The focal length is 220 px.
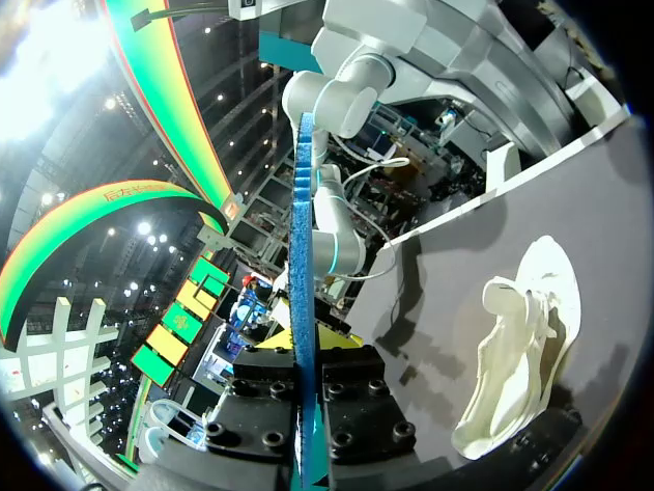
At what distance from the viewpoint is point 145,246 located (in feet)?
13.649

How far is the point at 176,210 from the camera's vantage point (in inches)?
178.87

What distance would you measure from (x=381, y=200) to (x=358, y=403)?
315.6 centimetres

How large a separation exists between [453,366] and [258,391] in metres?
0.373

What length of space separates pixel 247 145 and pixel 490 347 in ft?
23.218

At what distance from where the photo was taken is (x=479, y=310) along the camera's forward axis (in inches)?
12.39

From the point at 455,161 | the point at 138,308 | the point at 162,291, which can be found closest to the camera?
the point at 455,161

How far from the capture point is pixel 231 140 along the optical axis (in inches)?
206.33

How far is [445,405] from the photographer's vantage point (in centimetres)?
25.0

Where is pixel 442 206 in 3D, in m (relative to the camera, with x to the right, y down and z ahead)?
(1.310, -0.447, 2.227)

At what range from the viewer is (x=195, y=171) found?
425.4 centimetres

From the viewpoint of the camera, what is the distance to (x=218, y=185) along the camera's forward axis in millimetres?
5197

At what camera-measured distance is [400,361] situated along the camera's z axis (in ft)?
1.453

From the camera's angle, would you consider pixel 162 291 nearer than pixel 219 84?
No

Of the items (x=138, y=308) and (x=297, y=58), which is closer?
(x=297, y=58)

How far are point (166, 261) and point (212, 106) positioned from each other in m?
4.473

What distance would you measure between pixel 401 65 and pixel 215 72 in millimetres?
5258

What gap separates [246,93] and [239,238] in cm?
481.9

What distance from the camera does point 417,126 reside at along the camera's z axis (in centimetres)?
178.4

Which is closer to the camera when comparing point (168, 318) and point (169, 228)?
point (169, 228)

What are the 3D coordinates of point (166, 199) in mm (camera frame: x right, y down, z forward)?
(-3710, -1069, 4017)

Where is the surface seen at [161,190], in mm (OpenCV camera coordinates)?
(-3739, -1257, 3817)

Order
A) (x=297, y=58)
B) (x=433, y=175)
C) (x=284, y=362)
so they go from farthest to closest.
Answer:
(x=433, y=175) > (x=297, y=58) > (x=284, y=362)
